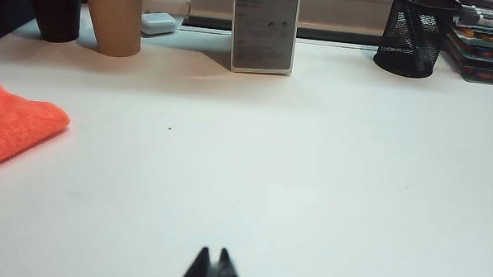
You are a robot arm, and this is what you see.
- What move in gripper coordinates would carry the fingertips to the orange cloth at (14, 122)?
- 19.1 centimeters to the left, 8.3 centimeters down, 20.7 centimeters forward
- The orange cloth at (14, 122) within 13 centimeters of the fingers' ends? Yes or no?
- no
